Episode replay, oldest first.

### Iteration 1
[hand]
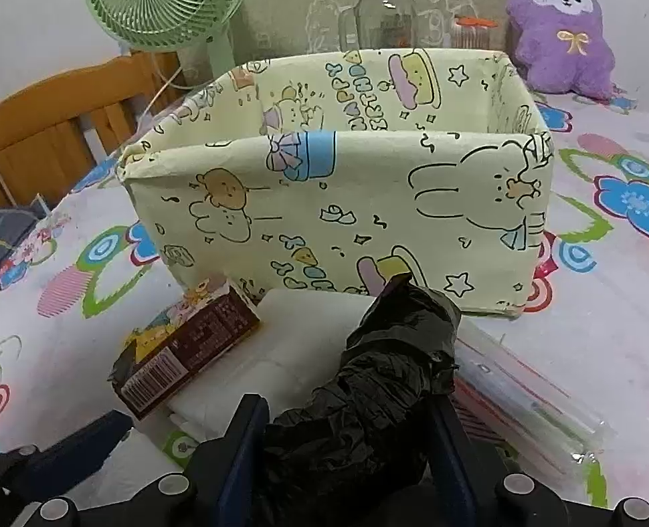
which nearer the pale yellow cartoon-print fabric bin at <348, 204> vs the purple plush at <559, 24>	The pale yellow cartoon-print fabric bin.

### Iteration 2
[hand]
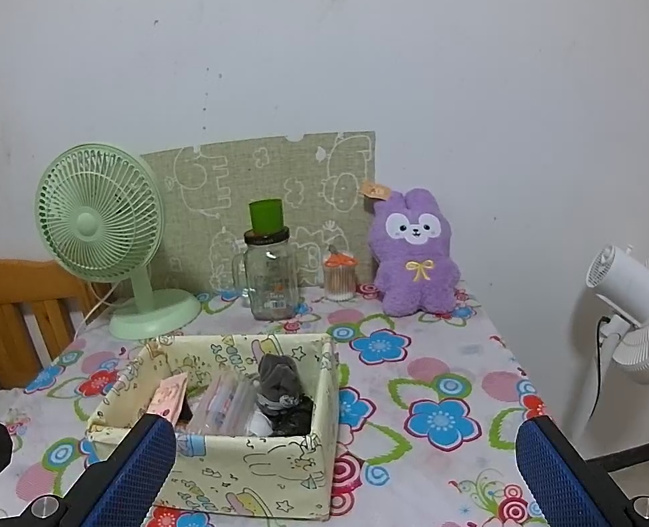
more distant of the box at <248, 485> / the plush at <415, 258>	The plush.
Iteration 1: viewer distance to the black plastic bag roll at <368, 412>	0.099 metres.
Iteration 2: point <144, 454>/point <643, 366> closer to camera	Point <144, 454>.
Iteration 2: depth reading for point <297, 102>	0.687 metres.
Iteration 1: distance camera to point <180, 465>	0.162 metres.
